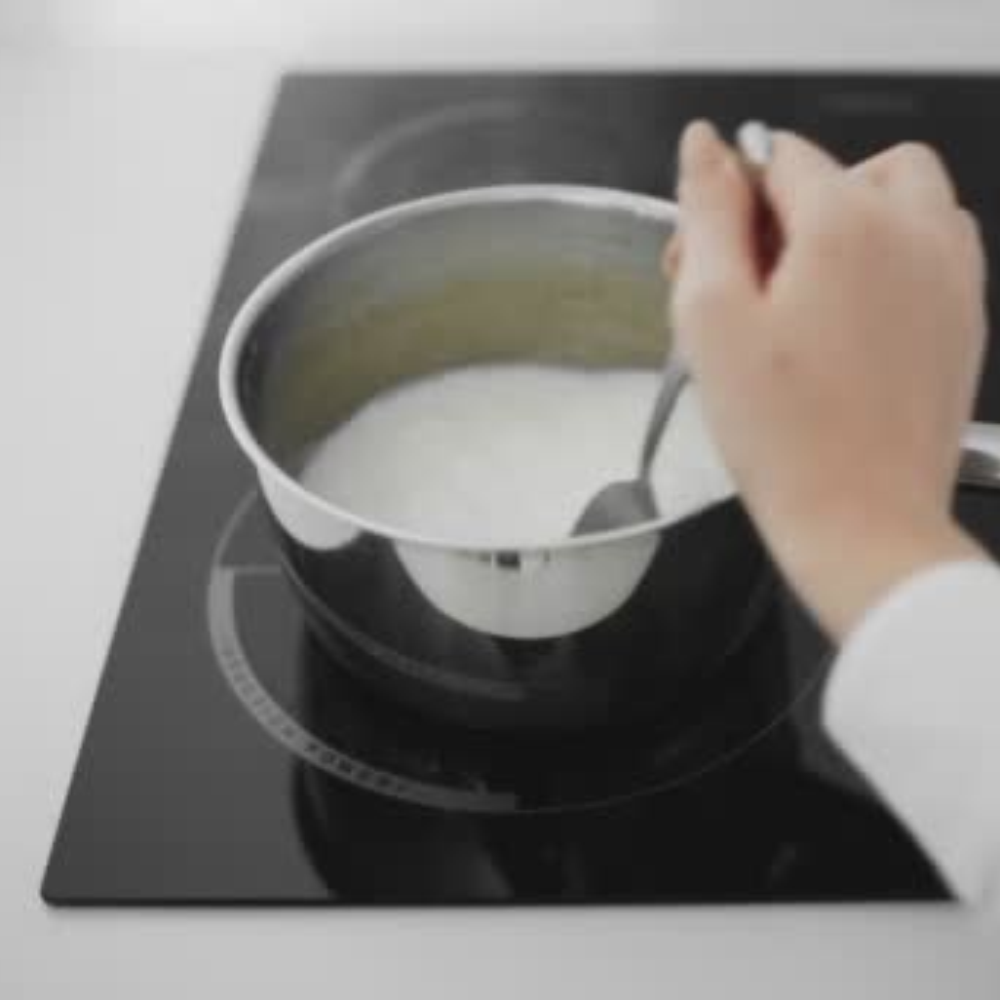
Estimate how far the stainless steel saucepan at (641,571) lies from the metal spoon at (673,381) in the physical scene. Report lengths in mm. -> 78
